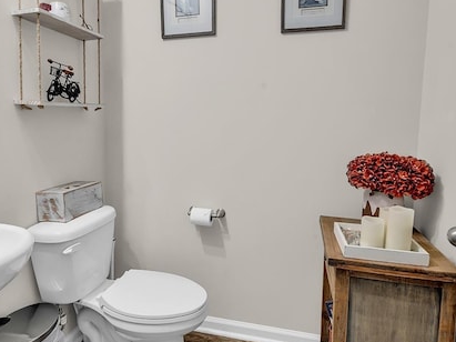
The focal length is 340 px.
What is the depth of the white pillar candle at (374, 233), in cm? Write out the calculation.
Edges: (372, 216), (372, 247)
Physical span ~ 9.8 cm
Span in pixels = 247 - 216 = 31 px
Depth = focal length * physical span / span in pixels = 340 * 9.8 / 31 = 107.5 cm
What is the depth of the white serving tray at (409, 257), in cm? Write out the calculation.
Edges: (335, 238), (425, 250)
Physical span ~ 27.5 cm
Span in pixels = sqrt((425 - 335)**2 + (250 - 238)**2) = 91 px
Depth = focal length * physical span / span in pixels = 340 * 27.5 / 91 = 102.7 cm
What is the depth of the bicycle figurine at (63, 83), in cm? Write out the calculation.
Edges: (50, 58), (50, 101)
Physical span ~ 19.4 cm
Span in pixels = 101 - 58 = 43 px
Depth = focal length * physical span / span in pixels = 340 * 19.4 / 43 = 153.4 cm
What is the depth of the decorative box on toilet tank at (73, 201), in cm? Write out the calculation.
Edges: (36, 209), (103, 193)
Physical span ~ 29.7 cm
Span in pixels = sqrt((103 - 36)**2 + (209 - 193)**2) = 69 px
Depth = focal length * physical span / span in pixels = 340 * 29.7 / 69 = 146.3 cm
